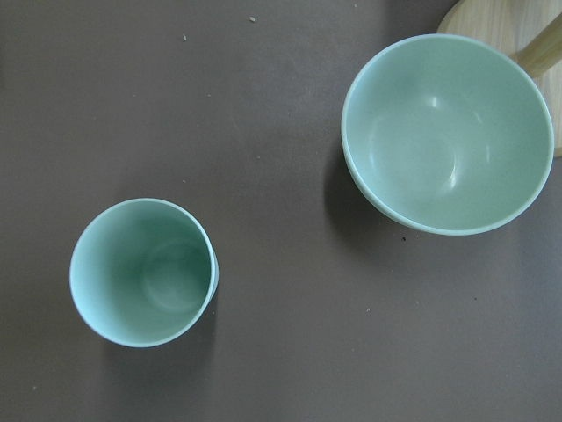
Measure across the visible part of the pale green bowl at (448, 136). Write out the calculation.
Physical span: about 13.3 cm
Edge pixels: (447, 35), (447, 234)
Span in the image = 234 - 35 = 199 px
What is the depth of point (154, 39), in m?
0.328
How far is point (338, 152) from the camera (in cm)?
31.3
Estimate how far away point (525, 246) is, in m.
0.302
